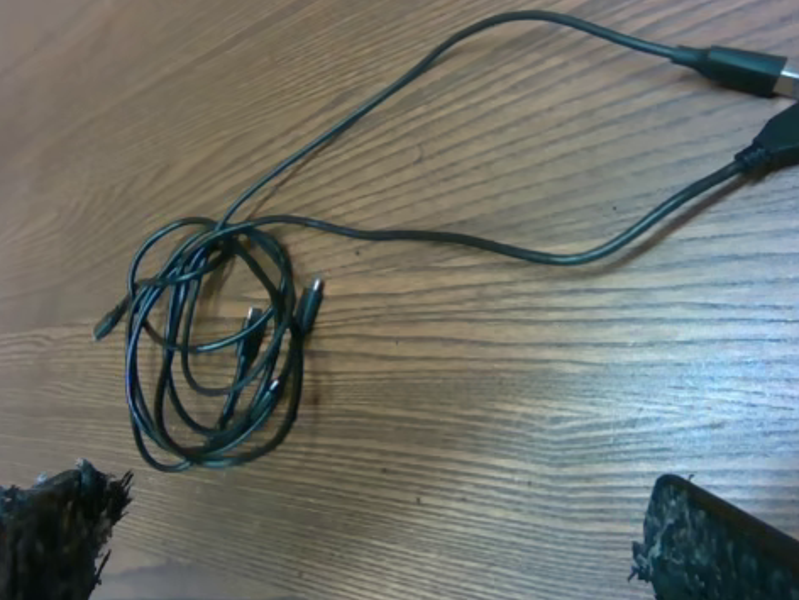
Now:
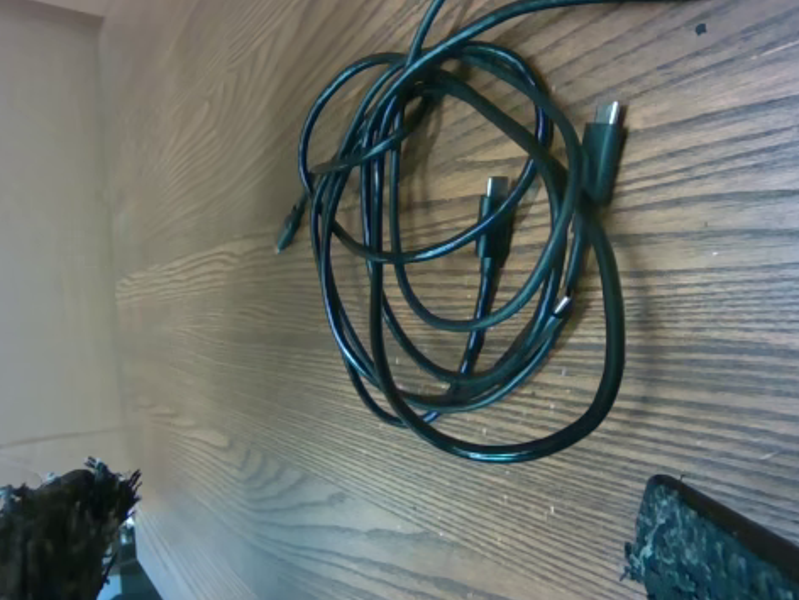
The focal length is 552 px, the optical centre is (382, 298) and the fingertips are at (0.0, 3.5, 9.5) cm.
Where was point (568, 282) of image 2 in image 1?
[279, 374]
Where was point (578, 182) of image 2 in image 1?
[294, 318]
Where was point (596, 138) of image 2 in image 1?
[307, 295]
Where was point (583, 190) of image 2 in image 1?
[296, 323]
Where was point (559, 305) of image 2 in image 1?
[272, 385]
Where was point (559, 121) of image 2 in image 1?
[289, 283]
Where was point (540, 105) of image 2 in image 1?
[284, 273]
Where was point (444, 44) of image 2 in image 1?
[239, 225]
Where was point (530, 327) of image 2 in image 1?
[255, 397]
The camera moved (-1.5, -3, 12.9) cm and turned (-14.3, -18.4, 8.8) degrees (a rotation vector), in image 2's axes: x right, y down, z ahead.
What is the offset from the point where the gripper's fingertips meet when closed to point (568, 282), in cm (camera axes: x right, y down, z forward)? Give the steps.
In image 1: (279, 374)
Lens distortion: small
Without the rotation = (279, 374) rotated by (14.3, 18.4, -8.8) degrees = (460, 236)
Shift in x = 460 - 568 = -108 px
Pixels from centre = 460 - 382 = 78 px
Depth = (focal length · move right - pixels from centre · move ahead) / shift = (552 · (-1.5) - 78 · 12.9) / (-108) = (-828 - 1006.2) / (-108) = -1834.2 / (-108) = 17.0 cm
Right of the camera = (x - centre x) · depth / focal length = (568 - 382) · 17.0 / 552 = 5.7 cm
Down from the camera = (y - centre y) · depth / focal length = (282 - 298) · 17.0 / 552 = -0.5 cm
From the fingertips = (right, down, depth) - fingertips = (5.7, -0.5, 17.0) - (0.0, 3.5, 9.5) = (5.7, -4.0, 7.5) cm
Would the fingertips close on that exact spot? no
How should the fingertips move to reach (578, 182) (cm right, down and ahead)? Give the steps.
In image 1: (294, 318)
Lens distortion: small
Without the rotation = (294, 318) rotated by (14.3, 18.4, -8.8) degrees = (466, 177)
Shift in x = 466 - 578 = -112 px
Pixels from centre = 466 - 382 = 84 px
Depth = (focal length · move right - pixels from centre · move ahead) / shift = (552 · (-1.5) - 84 · 12.9) / (-112) = (-828 - 1083.6) / (-112) = -1911.6 / (-112) = 17.1 cm
Right of the camera = (x - centre x) · depth / focal length = (578 - 382) · 17.1 / 552 = 6.1 cm
Down from the camera = (y - centre y) · depth / focal length = (182 - 298) · 17.1 / 552 = -3.6 cm
From the fingertips = (right, down, depth) - fingertips = (6.1, -3.6, 17.1) - (0.0, 3.5, 9.5) = (6.1, -7.1, 7.6) cm
Would the fingertips close on that exact spot? no
